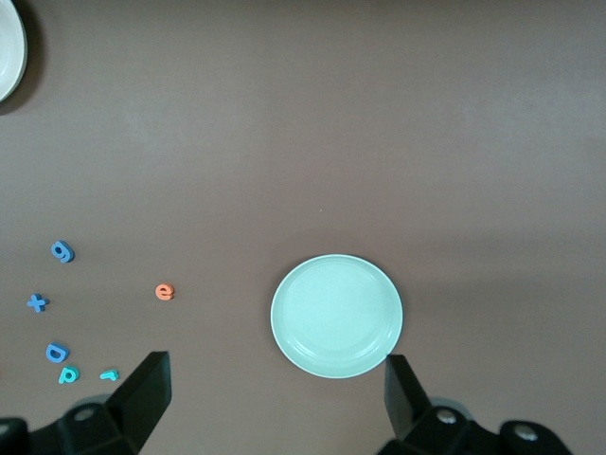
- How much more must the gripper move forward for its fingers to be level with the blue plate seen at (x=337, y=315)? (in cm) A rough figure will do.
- about 39 cm
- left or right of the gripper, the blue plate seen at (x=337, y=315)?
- right
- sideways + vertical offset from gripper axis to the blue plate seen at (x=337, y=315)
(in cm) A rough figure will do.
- 6 cm right, 12 cm down
